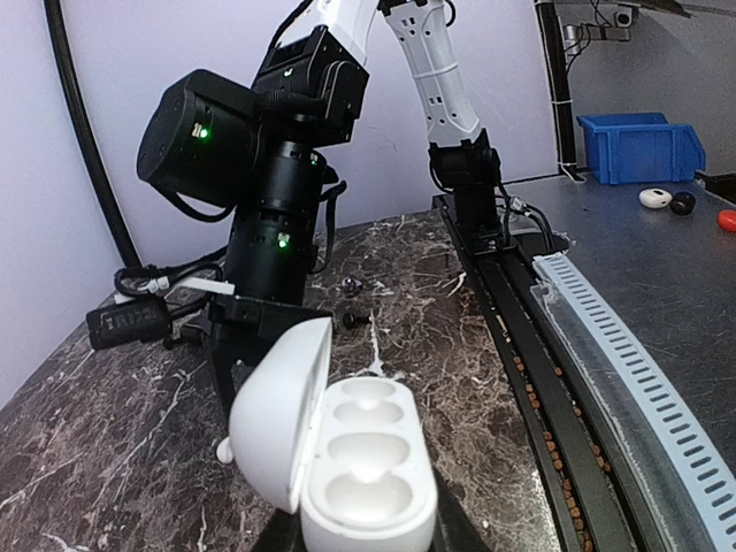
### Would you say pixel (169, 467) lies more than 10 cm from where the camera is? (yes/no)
yes

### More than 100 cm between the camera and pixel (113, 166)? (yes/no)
no

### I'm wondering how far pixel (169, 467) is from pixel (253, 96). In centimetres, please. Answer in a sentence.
As the crow flies, pixel (253, 96) to pixel (169, 467) is 30.3 cm.

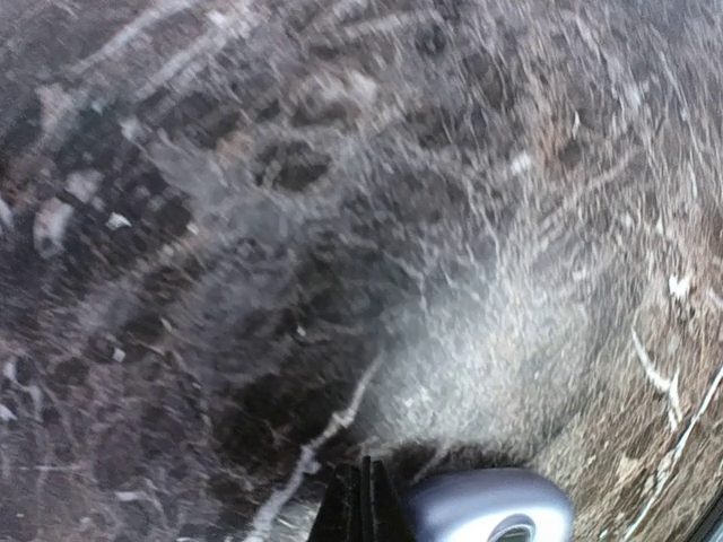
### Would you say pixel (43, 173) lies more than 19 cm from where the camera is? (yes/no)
no

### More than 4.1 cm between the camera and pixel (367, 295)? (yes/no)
yes

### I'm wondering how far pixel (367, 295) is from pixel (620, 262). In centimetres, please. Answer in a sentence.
As the crow flies, pixel (620, 262) to pixel (367, 295) is 9.2 cm.

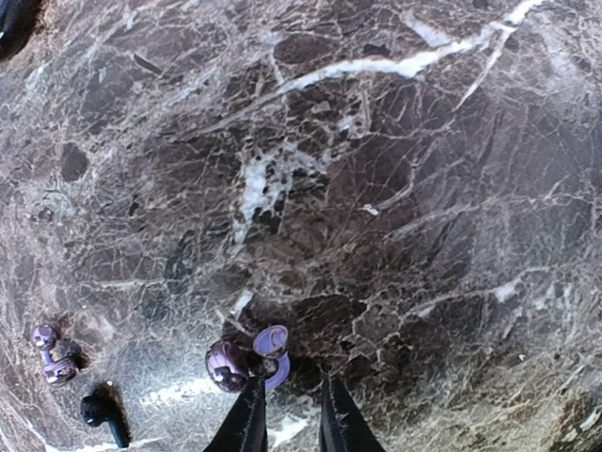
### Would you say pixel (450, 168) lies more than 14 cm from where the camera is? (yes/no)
no

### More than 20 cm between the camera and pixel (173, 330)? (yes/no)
no

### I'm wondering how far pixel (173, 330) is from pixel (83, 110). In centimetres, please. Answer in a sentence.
As the crow flies, pixel (83, 110) to pixel (173, 330) is 9.4 cm.

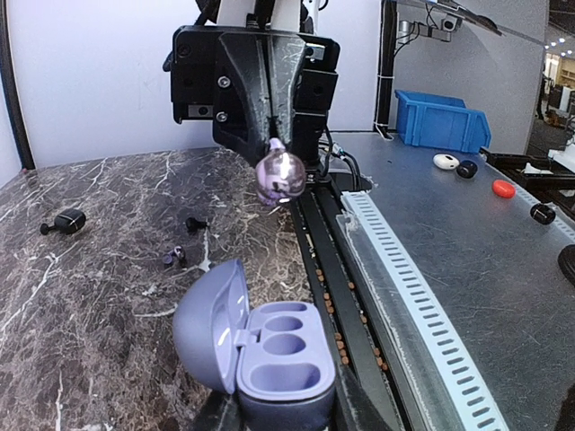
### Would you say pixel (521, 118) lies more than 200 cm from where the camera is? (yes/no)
no

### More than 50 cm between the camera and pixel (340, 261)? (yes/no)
no

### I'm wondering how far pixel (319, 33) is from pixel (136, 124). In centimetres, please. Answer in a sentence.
As the crow flies, pixel (136, 124) to pixel (319, 33) is 50.8 cm.

